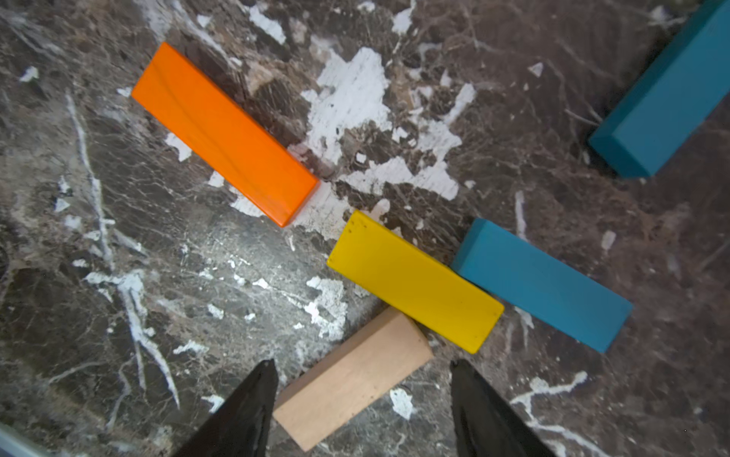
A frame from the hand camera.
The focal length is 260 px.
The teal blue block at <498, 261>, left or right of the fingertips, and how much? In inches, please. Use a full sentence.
Centering the tool tip on the teal blue block at <498, 261> calls for a sideways translation of 2.6 inches right.
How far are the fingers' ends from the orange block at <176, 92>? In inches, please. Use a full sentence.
Right now, the orange block at <176, 92> is 5.6 inches from the gripper tips.
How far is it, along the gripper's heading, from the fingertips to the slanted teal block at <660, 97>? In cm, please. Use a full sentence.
Moving straight along its axis, the tool tip reaches the level of the slanted teal block at <660, 97> after 6.9 centimeters.
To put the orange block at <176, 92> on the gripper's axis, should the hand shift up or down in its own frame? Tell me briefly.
Shift up.
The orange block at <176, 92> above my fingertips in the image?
Yes.
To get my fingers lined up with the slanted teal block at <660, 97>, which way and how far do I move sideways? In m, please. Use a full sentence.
The lateral move that lines the hand up with the slanted teal block at <660, 97> is 0.137 meters right.
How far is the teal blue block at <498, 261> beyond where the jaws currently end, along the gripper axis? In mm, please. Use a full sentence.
The remaining forward travel before the fingers are even with the teal blue block at <498, 261> is 46 millimeters.
